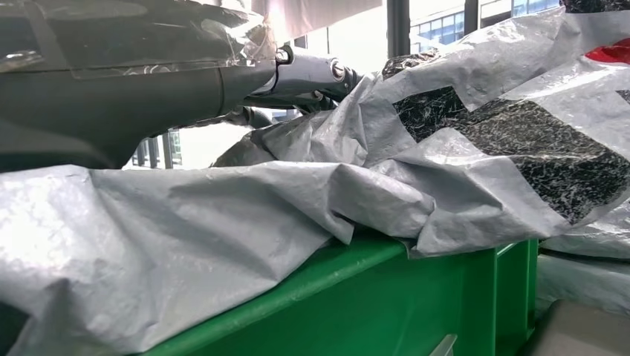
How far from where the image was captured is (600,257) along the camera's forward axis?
22.3cm

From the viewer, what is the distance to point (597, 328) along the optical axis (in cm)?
17.5

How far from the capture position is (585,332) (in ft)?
0.569

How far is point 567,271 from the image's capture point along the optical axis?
0.224 metres

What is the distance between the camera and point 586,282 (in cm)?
21.4

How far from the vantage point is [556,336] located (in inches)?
6.91
